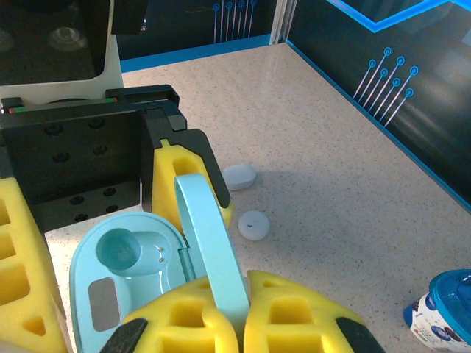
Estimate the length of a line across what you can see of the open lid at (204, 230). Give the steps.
True span ≈ 4.0 cm
Edges: (187, 175), (232, 320)
Span in the image = √((232 - 187)² + (320 - 175)²) = 152 px
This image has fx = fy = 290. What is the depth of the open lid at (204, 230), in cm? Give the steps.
Distance from the camera = focal length × true span / span in the image = 290 × 4.0 / 152 = 7.6 cm
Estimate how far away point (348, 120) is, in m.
0.65
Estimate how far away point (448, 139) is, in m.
0.56
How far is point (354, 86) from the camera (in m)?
0.71
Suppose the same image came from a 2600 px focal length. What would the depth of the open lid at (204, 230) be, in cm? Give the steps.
Distance from the camera = focal length × true span / span in the image = 2600 × 4.0 / 152 = 68.4 cm
